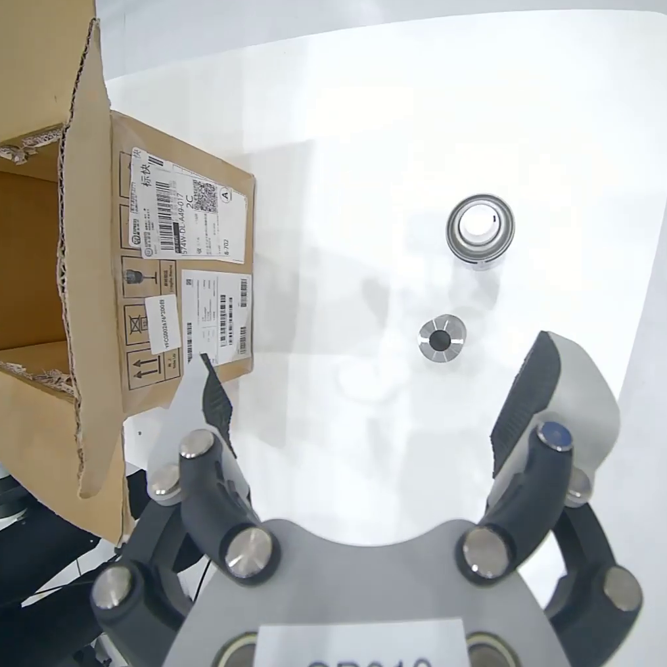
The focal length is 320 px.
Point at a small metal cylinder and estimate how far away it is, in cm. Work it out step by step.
Location: (481, 224)
Opposite edges: (458, 257), (501, 200)
Apparent size = sqrt((501 - 458)^2 + (257 - 200)^2) = 71 px
Actual size ≈ 4.4 cm
Depth = focal length * actual size / apparent size = 320 * 4.4 / 71 = 19.8 cm
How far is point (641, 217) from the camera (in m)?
0.249
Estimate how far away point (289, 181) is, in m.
0.350
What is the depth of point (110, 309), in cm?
21.9
